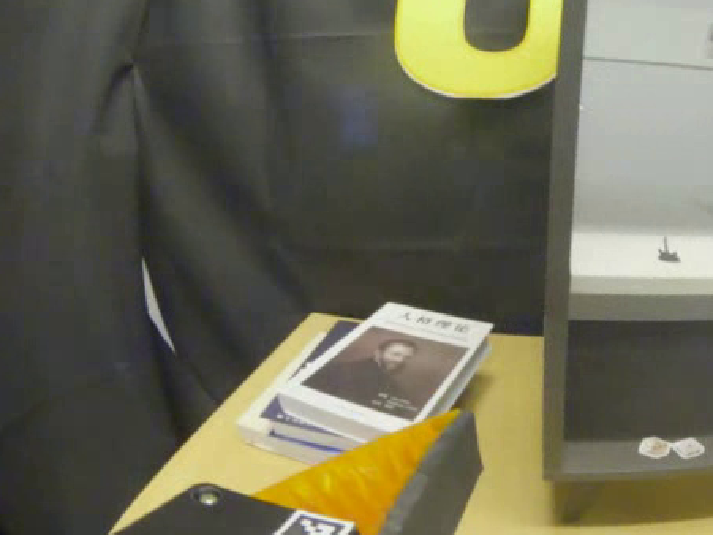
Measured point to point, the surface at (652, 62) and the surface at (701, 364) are 0.397 m apart.
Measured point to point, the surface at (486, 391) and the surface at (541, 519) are 0.253 m apart.
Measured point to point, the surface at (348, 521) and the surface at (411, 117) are 0.731 m apart.
